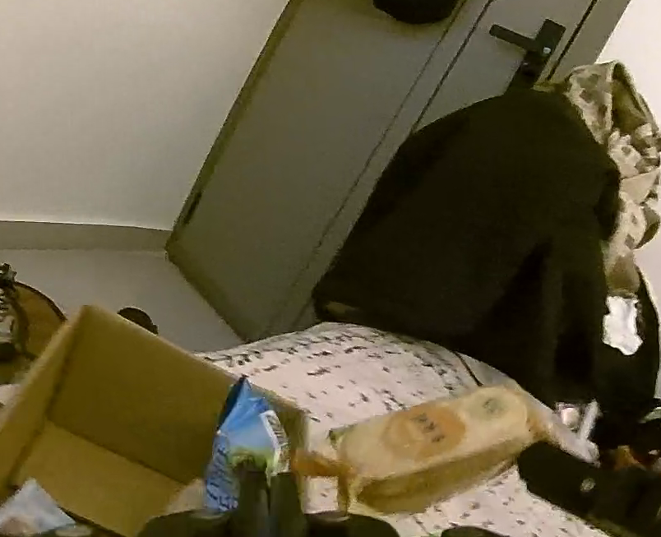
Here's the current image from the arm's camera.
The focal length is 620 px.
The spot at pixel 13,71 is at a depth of 42.1 inches.
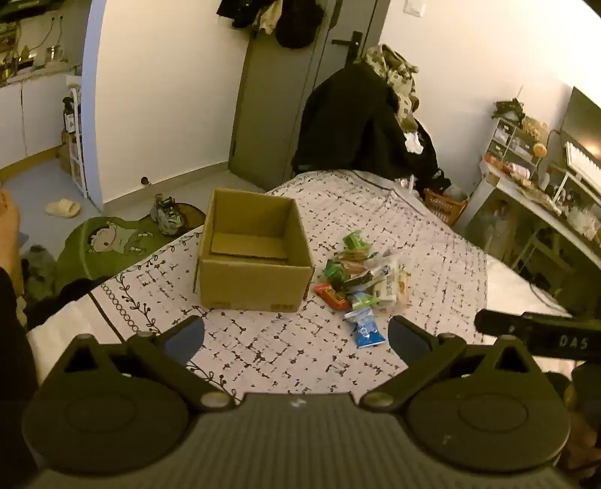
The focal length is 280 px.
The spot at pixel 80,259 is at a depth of 34.9 inches.
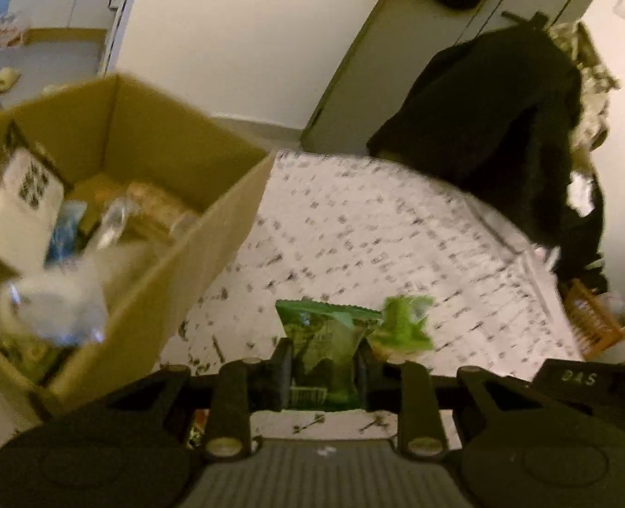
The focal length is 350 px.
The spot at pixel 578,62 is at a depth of 17.7 inches.
